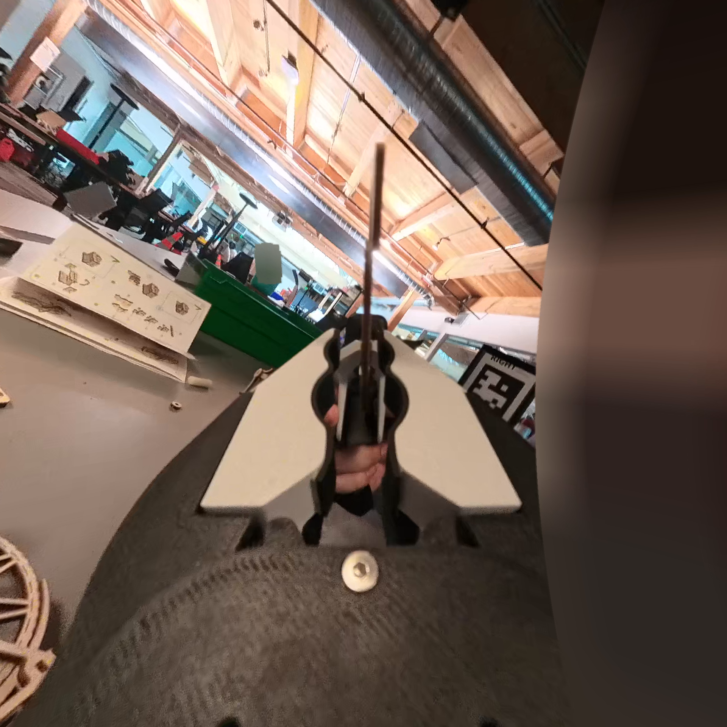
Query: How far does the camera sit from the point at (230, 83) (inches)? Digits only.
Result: 193.5
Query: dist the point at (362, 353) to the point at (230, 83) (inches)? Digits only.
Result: 271.3
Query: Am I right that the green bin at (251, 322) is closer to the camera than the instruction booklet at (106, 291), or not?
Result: no
